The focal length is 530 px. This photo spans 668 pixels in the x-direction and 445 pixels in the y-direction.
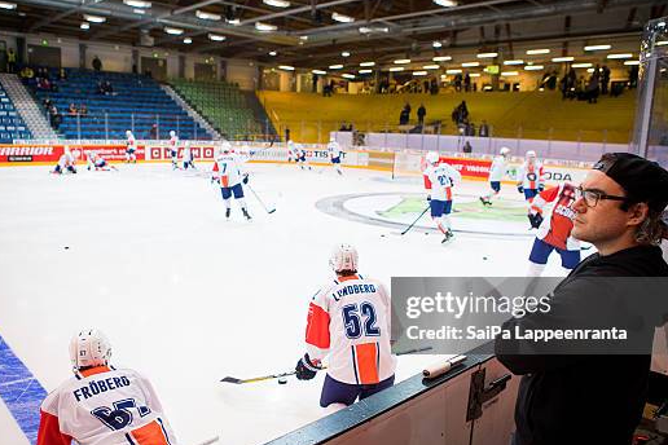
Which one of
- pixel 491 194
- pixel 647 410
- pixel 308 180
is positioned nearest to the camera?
pixel 647 410

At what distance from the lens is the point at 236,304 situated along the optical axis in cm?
530

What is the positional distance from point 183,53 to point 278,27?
32.5 feet

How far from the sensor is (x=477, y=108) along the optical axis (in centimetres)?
2781

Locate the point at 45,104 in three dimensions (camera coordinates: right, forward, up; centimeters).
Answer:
(-1231, 2225, 506)

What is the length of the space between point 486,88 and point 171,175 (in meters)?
21.3

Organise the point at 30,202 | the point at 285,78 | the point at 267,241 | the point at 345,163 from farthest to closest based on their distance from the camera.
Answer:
the point at 285,78 → the point at 345,163 → the point at 30,202 → the point at 267,241

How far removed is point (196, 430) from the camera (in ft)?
10.00

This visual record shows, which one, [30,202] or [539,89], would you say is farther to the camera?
[539,89]

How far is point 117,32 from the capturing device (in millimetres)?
25609

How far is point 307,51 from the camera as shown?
97.1 ft

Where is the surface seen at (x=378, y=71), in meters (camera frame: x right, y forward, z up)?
(2.99, 35.67, 10.14)

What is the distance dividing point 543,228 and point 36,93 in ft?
79.6

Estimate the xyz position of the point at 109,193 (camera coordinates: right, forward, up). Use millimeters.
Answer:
(-5594, 12985, 725)

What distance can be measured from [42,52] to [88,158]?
12084 millimetres

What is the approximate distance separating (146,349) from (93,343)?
2.17m

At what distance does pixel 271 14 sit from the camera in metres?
19.5

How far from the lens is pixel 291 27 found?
23.9 m

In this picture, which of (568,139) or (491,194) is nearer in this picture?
(491,194)

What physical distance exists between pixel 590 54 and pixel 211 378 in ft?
85.5

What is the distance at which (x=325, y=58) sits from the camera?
3232cm

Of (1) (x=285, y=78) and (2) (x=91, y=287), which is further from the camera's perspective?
(1) (x=285, y=78)

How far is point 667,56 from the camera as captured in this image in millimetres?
2851
